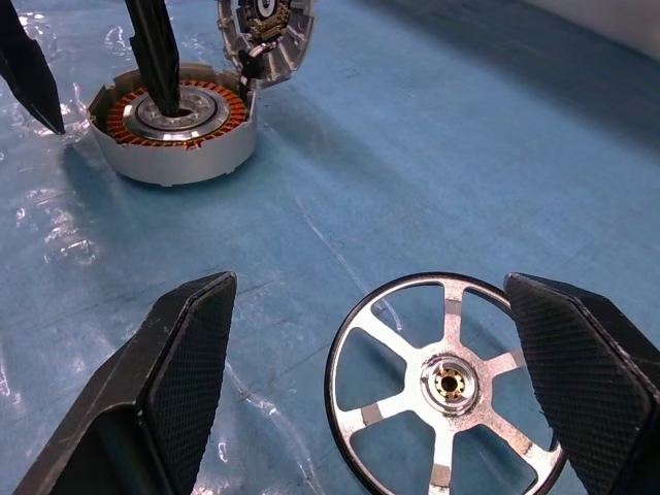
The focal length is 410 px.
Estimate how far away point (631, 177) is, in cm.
28.4
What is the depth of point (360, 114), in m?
0.302
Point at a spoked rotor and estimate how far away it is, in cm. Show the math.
Location: (448, 382)
Endpoints: (334, 437), (493, 378)
Apparent size = √((493 − 334)² + (437 − 378)²) = 170 px
Physical size ≈ 5.7 cm
Distance = focal length × physical size ÷ apparent size = 410 × 5.7 ÷ 170 = 13.7 cm
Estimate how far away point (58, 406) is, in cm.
15.2
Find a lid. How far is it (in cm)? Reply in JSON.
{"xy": [266, 33], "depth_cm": 23.5}
